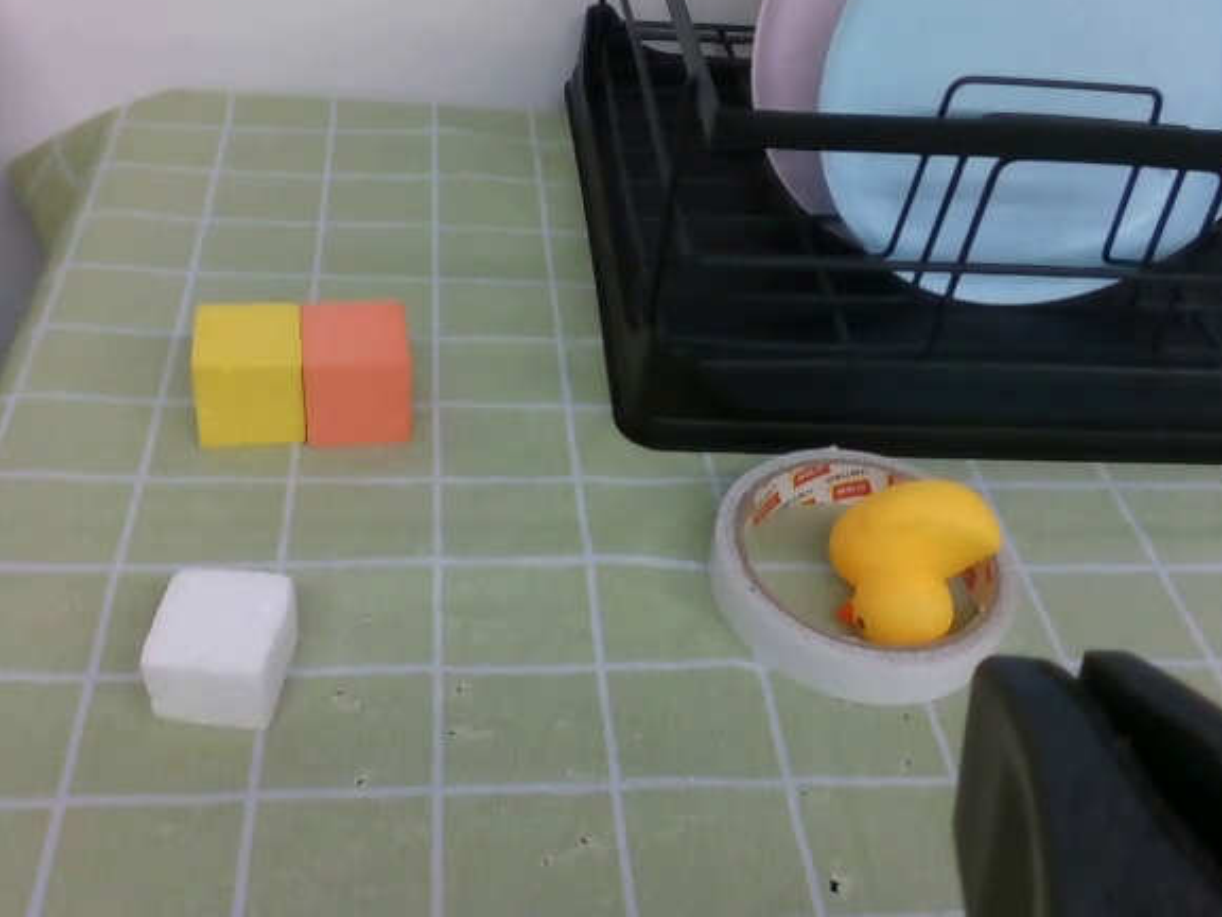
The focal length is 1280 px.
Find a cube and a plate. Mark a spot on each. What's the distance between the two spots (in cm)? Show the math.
Cube: at (217, 646), depth ≈ 35.1 cm
Plate: at (1042, 47), depth ≈ 49.9 cm
Difference in the image plane ≈ 34.7 cm
Depth difference = 49.9 - 35.1 = 14.8 cm
Total distance = sqrt(difference in the image plane^2 + depth difference^2) = sqrt(34.7^2 + 14.8^2) = 37.7 cm
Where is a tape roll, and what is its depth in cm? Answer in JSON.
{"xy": [766, 610], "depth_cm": 38.8}
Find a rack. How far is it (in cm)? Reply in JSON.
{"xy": [639, 353], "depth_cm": 46.3}
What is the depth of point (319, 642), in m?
0.386
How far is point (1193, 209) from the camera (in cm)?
51.7
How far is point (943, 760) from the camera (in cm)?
37.4
